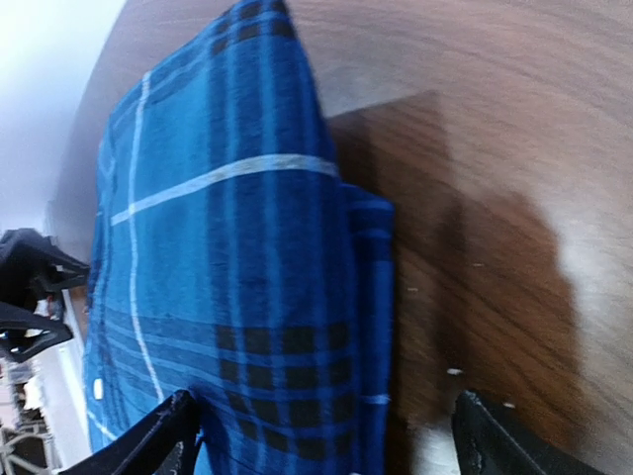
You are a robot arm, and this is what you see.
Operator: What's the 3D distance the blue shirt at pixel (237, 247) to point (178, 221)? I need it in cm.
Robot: Looks like 2.6 cm.
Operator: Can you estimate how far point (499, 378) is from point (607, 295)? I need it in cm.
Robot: It comes to 4.2 cm.
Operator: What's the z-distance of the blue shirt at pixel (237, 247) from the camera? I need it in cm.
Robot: 7.4 cm from the camera.
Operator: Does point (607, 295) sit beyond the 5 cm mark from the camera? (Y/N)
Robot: Y
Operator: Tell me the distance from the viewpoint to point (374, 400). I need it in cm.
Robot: The camera is 9.3 cm from point (374, 400).
